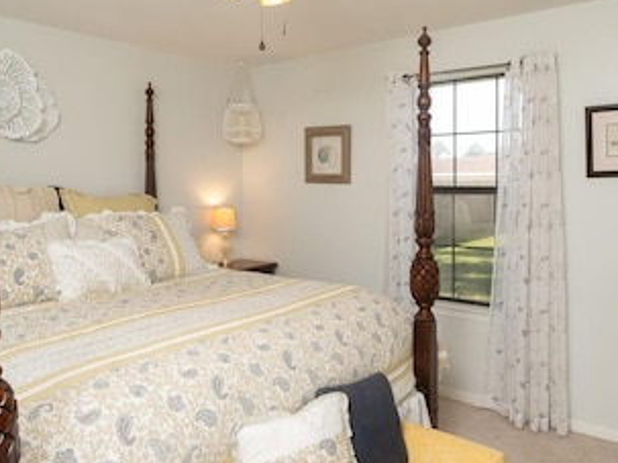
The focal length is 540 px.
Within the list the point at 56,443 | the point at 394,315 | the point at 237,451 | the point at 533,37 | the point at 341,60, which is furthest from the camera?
the point at 341,60

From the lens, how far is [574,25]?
9.66ft

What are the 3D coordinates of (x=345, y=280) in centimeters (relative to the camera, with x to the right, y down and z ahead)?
(28, 35, 413)

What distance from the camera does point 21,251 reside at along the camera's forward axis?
2.46 metres

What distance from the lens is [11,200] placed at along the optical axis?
9.63 ft

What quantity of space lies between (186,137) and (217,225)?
2.40 ft

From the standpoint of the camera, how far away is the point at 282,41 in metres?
3.67

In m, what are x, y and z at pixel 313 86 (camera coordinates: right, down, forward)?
(0.03, -1.15, 4.10)

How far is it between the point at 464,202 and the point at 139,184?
229cm

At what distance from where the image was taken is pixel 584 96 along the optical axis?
297 cm

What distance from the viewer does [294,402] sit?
6.28ft

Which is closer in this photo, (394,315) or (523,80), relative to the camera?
(394,315)

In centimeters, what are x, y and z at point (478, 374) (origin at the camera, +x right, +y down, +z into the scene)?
(109, 90, 355)

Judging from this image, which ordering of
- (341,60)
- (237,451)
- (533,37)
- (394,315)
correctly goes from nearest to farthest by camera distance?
(237,451) < (394,315) < (533,37) < (341,60)

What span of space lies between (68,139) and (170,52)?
1.05 m

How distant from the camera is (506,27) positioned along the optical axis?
3.17m

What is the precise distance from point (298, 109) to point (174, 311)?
7.84 ft

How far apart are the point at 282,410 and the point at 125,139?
2.56 metres

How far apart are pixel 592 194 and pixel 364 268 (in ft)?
5.32

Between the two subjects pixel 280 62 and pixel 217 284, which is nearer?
pixel 217 284

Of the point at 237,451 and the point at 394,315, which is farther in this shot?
the point at 394,315

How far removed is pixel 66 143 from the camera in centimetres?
341

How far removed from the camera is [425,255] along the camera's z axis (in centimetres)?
256
